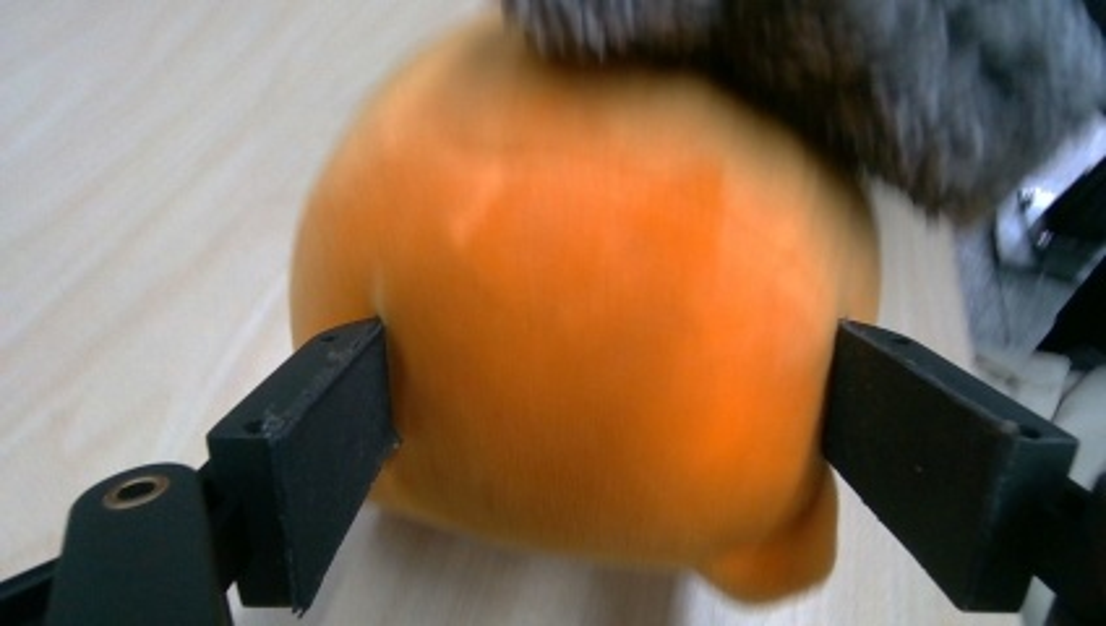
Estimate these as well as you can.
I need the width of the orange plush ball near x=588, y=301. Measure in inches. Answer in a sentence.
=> A gripper closing on the orange plush ball near x=588, y=301 needs an opening of about 3.5 in.
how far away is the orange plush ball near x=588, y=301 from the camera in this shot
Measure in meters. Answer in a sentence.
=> The estimated depth of the orange plush ball near x=588, y=301 from the camera is 0.074 m.
